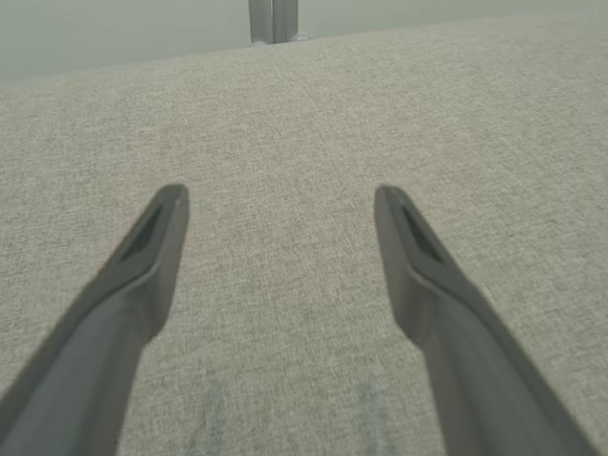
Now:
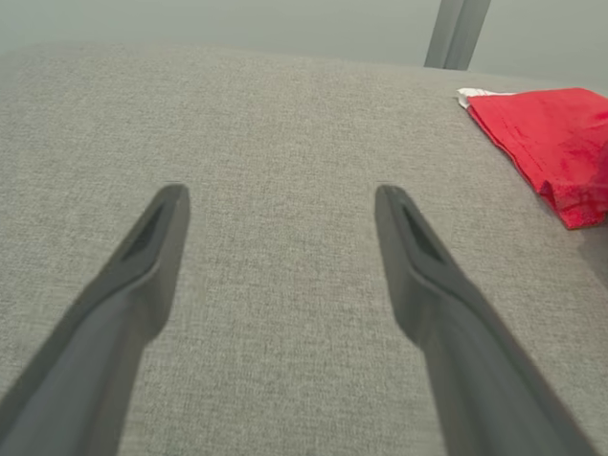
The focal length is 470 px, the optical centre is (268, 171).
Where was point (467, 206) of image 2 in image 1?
[243, 258]
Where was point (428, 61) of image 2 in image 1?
[254, 33]
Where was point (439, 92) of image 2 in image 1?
[225, 88]
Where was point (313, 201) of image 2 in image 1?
[17, 323]
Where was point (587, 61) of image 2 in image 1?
[412, 0]
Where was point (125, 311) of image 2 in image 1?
on the gripper
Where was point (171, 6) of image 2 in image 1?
out of view
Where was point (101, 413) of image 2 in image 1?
on the gripper
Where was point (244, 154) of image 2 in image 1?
out of view
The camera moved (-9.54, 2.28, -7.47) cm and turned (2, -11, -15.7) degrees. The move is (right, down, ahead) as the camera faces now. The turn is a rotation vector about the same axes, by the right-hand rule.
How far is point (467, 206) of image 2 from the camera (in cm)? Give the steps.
Match in image 1: (243, 258)
Lens distortion: small
With the camera's turn undone = (243, 258) rotated by (-2, 11, 15.7) degrees = (307, 277)
Disparity in x = 307 − 467 = -160 px
Pixels from centre = 307 − 268 = 39 px
Depth = (focal length × move right − pixels from centre × move ahead) ÷ disparity = (470 × (-9.54) − 39 × (-7.47)) ÷ (-160) = (-4483.8 − (-291.33)) ÷ (-160) = -4192.47 ÷ (-160) = 26.2 cm
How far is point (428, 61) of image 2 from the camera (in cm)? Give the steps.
Match in image 1: (254, 33)
Lens distortion: small
With the camera's turn undone = (254, 33) rotated by (-2, 11, 15.7) degrees = (380, 62)
Disparity in x = 380 − 428 = -48 px
Pixels from centre = 380 − 268 = 112 px
Depth = (focal length × move right − pixels from centre × move ahead) ÷ disparity = (470 × (-9.54) − 112 × (-7.47)) ÷ (-48) = (-4483.8 − (-836.64)) ÷ (-48) = -3647.16 ÷ (-48) = 76.0 cm
